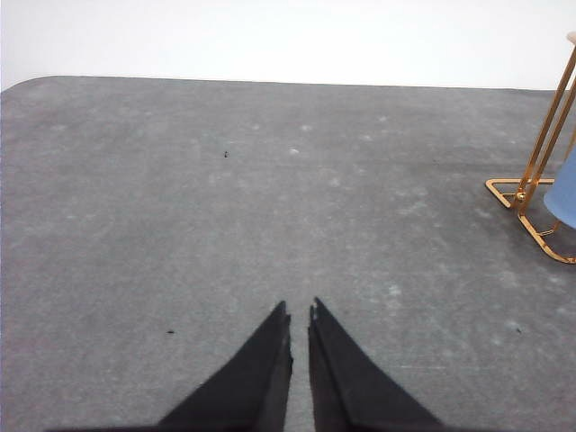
Query: Which is nearer to the camera, would you say: the point at (505, 113) or the point at (456, 81)? Tell me briefly.
Result: Looks like the point at (505, 113).
Query: Depth of the point at (332, 103) minus depth of the point at (35, 346)? Answer in a sentence.
Result: The point at (332, 103) is 15.2 in farther back.
Query: Please tell me the depth of the point at (73, 49) as seen from the camera. Tell me briefly.
Result: 26.1 in from the camera.
Query: What's the camera depth reading for the point at (265, 172)? Tell me briefly.
Result: 17.0 in or so.
Query: In this picture, how far from the camera is the point at (490, 117)? Answer in a sentence.
Result: The camera is 23.5 in from the point at (490, 117).
Query: What is the Euclidean distance between the point at (265, 172) and the point at (456, 81)? Tell me briefly.
Result: Just about 17.6 in.
Query: Please determine how far apart the point at (35, 346) and the point at (490, 117) are. Answer in a sentence.
Result: They're about 23.6 in apart.
Query: Not the pixel distance, the real one: how far is the point at (332, 103) from the point at (73, 49)? Tell me briefly.
Result: Around 16.8 in.
